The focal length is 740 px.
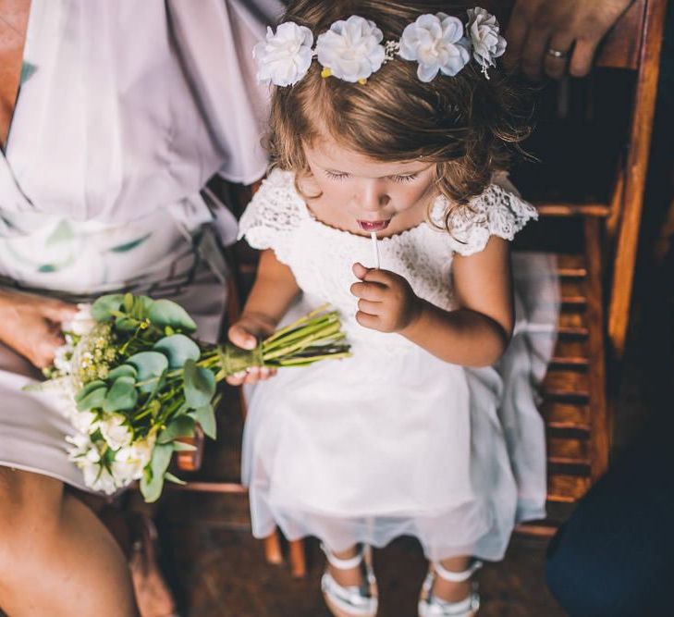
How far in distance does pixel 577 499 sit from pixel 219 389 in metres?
0.99

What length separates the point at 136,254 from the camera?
1378 millimetres

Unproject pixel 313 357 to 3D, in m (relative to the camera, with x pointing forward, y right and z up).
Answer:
(1.24, -0.04, -0.08)

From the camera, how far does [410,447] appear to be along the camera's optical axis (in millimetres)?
1316

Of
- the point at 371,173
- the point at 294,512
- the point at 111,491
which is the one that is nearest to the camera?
the point at 371,173

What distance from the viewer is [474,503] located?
4.36ft

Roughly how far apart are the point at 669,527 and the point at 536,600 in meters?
0.62

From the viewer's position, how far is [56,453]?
1226mm

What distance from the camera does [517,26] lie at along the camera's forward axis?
115cm

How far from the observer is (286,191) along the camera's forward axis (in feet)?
4.28

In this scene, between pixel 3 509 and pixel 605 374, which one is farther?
pixel 605 374

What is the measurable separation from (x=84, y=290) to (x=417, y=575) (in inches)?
38.9

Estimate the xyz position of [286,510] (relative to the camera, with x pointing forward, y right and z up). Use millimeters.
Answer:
(1416, -98, -387)

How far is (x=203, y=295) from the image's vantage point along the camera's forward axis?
57.6 inches

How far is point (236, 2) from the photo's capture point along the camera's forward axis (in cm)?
119

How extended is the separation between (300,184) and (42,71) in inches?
17.6

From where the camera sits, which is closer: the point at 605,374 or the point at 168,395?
the point at 168,395

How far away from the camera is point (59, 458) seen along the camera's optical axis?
4.02 feet

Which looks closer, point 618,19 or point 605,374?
point 618,19

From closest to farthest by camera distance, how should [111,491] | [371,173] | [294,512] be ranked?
[371,173]
[111,491]
[294,512]

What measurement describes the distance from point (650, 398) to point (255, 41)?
1412 millimetres

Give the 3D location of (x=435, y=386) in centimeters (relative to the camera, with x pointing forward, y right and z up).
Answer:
(133, 18, -14)

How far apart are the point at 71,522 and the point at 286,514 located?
40cm
